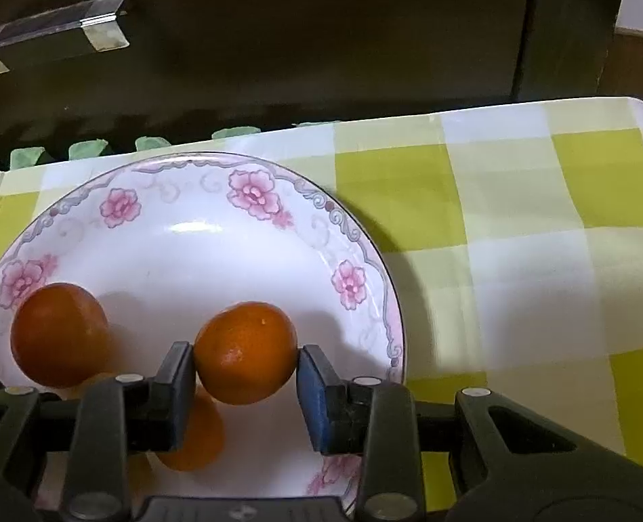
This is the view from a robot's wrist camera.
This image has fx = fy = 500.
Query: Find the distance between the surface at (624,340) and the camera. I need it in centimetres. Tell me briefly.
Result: Along the camera's viewing axis, the surface at (624,340) is 18.3 cm out.
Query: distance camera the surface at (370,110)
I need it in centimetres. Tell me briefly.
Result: From where the picture was taken, the surface at (370,110) is about 25.3 cm away.
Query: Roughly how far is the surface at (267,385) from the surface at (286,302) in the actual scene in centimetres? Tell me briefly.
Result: distance from the surface at (267,385) to the surface at (286,302) is roughly 7.3 cm
